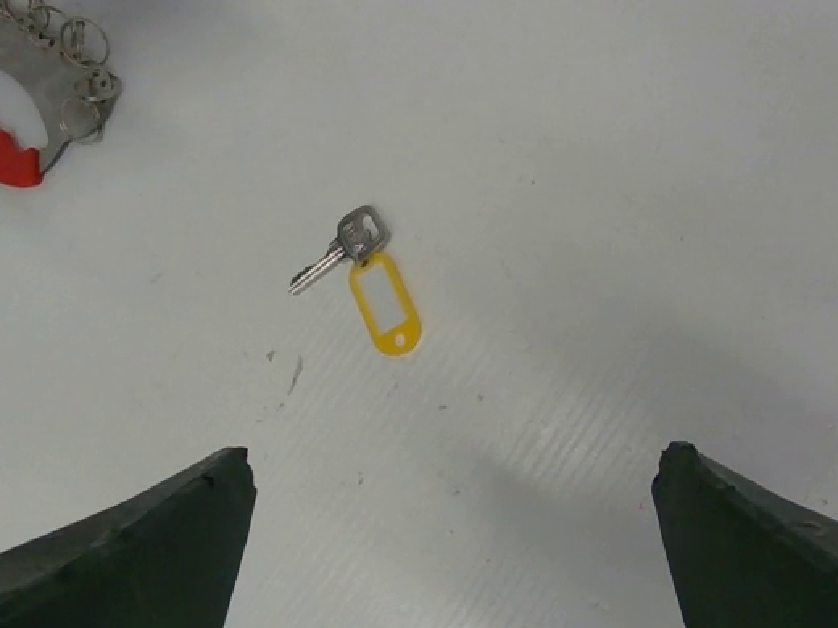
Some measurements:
Operator: How far across, left or right, is the yellow tag from the jaws? Reply in plain English.
Robot: It comes to 36mm left.
Operator: In which lateral direction, left or right, does the silver key sit relative to the gripper? Reply in plain English.
Robot: left
Operator: Would the gripper still be short of the yellow tag after advancing 300mm in the direction it points? Answer yes or no.
Robot: no
Operator: What's the depth to the silver key? Reply in plain English.
Robot: It's roughly 306mm from the lens.
